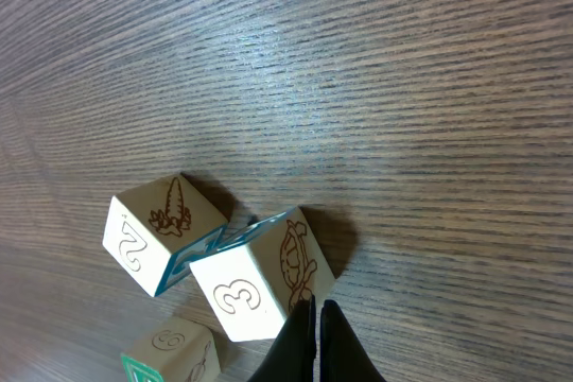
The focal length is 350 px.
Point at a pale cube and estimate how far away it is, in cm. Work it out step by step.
Pixel: (166, 226)
Opposite edges: (120, 264), (197, 191)
Apparent size = sqrt((197 - 120)^2 + (264 - 191)^2) = 106 px
Actual size: about 3.9 cm
Distance = focal length * actual size / apparent size = 350 * 3.9 / 106 = 12.9 cm
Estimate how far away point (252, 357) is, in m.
0.161
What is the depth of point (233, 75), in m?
0.113
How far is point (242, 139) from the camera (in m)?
0.120
